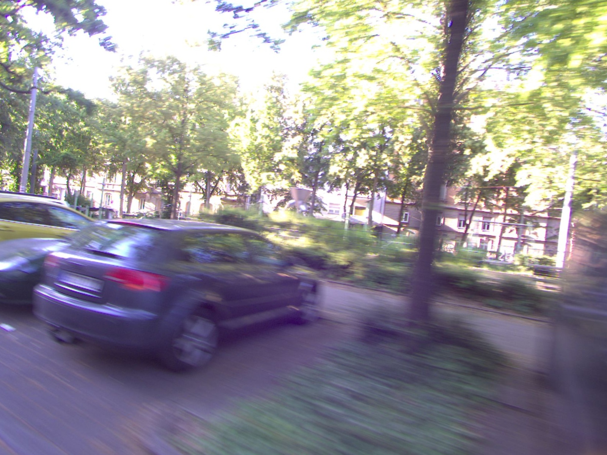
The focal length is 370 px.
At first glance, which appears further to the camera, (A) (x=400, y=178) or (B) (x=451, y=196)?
(A) (x=400, y=178)

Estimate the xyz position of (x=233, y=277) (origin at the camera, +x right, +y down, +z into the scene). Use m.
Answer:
(-0.76, 0.52, 4.03)

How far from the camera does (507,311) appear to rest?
328 inches

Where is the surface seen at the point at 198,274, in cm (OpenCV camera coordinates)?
(-101, 43, 355)

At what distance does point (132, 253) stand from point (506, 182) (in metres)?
36.3

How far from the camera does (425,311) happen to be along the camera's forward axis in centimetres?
418

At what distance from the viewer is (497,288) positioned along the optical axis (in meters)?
8.66

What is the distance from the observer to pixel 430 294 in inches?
167

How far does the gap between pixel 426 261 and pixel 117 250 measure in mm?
3215

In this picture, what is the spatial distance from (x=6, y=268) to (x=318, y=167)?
34.5 metres

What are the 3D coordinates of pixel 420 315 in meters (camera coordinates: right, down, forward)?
(1.30, 0.95, 4.23)

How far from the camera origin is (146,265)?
127 inches

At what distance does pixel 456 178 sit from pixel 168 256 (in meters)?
3.26

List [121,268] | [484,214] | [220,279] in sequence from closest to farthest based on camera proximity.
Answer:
[121,268] → [220,279] → [484,214]

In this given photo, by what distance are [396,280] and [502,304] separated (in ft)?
7.76

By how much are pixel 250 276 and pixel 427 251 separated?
2016mm

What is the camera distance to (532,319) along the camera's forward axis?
796cm

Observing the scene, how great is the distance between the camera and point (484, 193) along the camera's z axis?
3749 centimetres

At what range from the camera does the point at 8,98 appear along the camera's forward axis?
63.5 feet

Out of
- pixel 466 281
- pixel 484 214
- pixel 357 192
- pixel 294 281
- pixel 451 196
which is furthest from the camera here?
pixel 484 214

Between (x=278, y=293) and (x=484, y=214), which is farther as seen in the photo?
(x=484, y=214)

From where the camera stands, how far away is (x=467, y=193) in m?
41.8

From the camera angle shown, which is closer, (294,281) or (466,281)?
(294,281)
